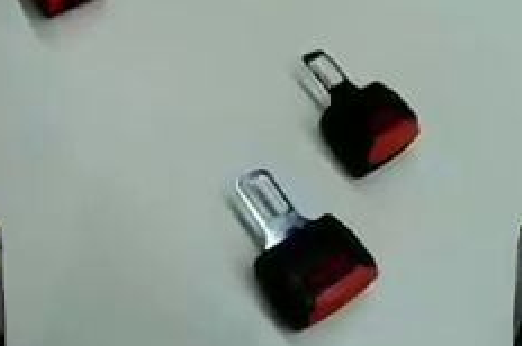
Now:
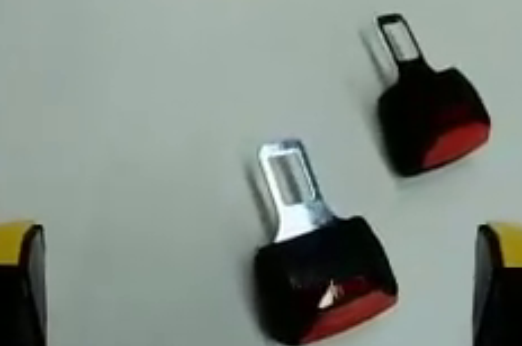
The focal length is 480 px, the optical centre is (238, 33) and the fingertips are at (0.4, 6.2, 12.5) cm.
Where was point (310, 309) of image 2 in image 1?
[309, 297]
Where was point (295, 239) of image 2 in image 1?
[281, 244]
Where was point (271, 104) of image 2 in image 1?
[228, 143]
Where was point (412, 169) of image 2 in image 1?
[362, 170]
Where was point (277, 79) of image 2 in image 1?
[232, 124]
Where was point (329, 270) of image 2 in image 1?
[315, 262]
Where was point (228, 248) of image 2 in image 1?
[228, 264]
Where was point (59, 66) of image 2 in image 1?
[54, 152]
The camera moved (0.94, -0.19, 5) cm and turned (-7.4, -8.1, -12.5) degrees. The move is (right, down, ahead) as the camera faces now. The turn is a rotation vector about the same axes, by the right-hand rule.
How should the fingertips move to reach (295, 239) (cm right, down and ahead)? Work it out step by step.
Match in image 1: (281, 244)
Lens distortion: noticeable, but triangulation still works here
With the camera's turn undone = (281, 244) rotated by (7.4, 8.1, 12.5) degrees = (307, 188)
Shift in y = 188 - 239 = -51 px
Pixels from centre = 188 - 33 = 155 px
Depth = (focal length * move down - pixels from centre * move ahead) / shift = (480 * (-0.19) - 155 * 5) / (-51) = (-91.2 - 775) / (-51) = -866.2 / (-51) = 17.0 cm
Right of the camera: about 2.2 cm
Down from the camera: about 7.9 cm
From the fingertips = (right, down, depth) - fingertips = (2.2, 7.9, 17.0) - (0.4, 6.2, 12.5) = (1.8, 1.7, 4.5) cm
Would the fingertips close on that exact spot? no
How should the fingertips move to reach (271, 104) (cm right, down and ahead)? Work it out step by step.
Match in image 1: (228, 143)
Lens distortion: too large to triangulate
Estimated depth: about 23.0 cm
Right of the camera = (x - centre x) * depth / focal length = (271 - 238) * 23.0 / 480 = 1.6 cm
Down from the camera = (y - centre y) * depth / focal length = (104 - 33) * 23.0 / 480 = 3.4 cm
From the fingertips = (right, down, depth) - fingertips = (1.6, 3.4, 23.0) - (0.4, 6.2, 12.5) = (1.2, -2.8, 10.5) cm
Would the fingertips close on that exact spot? no
